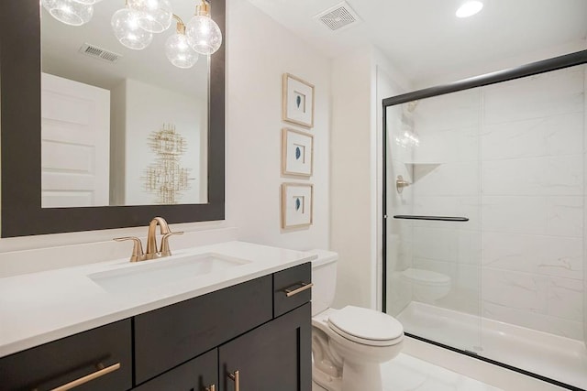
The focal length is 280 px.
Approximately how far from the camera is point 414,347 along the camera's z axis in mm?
2053

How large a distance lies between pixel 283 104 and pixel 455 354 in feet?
6.76

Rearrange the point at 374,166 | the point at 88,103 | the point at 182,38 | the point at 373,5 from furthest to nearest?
1. the point at 374,166
2. the point at 373,5
3. the point at 182,38
4. the point at 88,103

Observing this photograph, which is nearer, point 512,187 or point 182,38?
point 182,38

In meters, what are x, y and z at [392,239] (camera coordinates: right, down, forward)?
(0.82, 0.36, 2.30)

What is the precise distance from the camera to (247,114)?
1605 mm

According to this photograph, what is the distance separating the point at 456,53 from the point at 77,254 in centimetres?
278

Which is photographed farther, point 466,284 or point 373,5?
point 466,284

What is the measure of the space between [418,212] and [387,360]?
1351 millimetres

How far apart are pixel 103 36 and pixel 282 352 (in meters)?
1.38

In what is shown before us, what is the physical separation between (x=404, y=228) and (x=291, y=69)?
1561mm

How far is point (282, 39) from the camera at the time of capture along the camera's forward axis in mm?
1843

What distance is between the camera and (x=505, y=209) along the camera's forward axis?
2.29m

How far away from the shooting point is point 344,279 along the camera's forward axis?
2209 mm

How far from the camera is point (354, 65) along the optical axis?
216cm

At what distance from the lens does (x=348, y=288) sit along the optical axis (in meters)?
2.18

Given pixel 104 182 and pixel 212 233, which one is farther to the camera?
pixel 212 233

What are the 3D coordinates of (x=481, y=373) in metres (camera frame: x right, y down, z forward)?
(1.20, 1.14, 1.78)

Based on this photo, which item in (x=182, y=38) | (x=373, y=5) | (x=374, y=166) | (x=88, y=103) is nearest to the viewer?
(x=88, y=103)

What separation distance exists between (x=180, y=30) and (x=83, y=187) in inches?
32.0

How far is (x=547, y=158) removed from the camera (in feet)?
6.80

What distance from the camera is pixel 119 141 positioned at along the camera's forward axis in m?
1.11

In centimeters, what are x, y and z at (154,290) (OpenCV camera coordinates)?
(-36, 24, 71)
